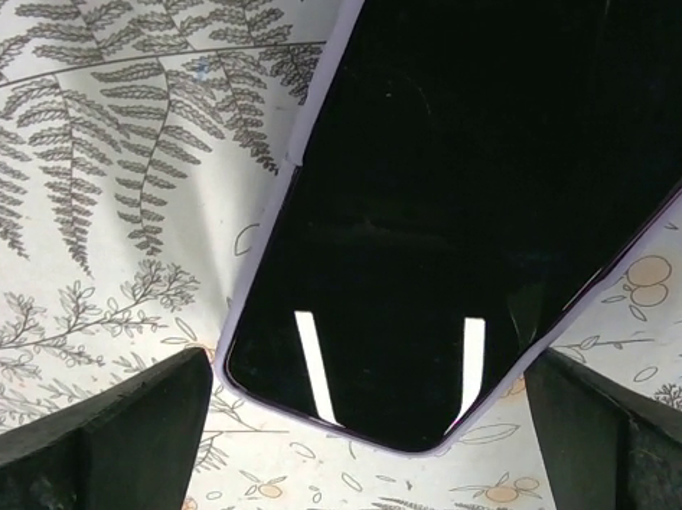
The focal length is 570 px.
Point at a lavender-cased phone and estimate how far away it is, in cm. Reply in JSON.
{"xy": [524, 98], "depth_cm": 10.3}
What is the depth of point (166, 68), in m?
0.119
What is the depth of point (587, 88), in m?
0.100
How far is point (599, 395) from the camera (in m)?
0.105
